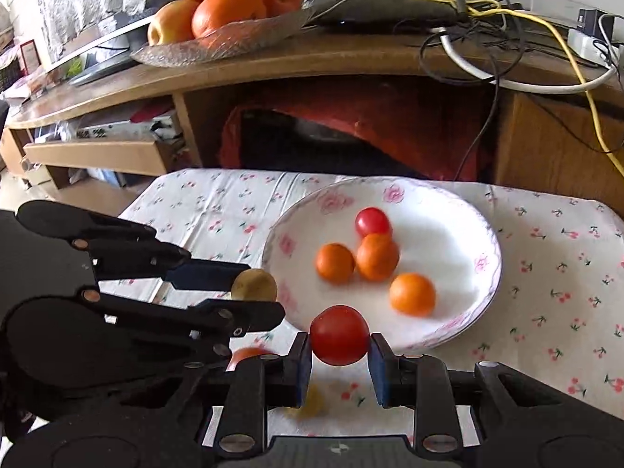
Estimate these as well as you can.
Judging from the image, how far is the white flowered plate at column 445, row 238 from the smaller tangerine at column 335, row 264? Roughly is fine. 10 centimeters
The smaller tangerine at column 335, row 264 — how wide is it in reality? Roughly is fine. 3 centimeters
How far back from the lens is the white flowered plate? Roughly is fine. 29 centimeters
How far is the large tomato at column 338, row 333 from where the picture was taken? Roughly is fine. 14 centimeters
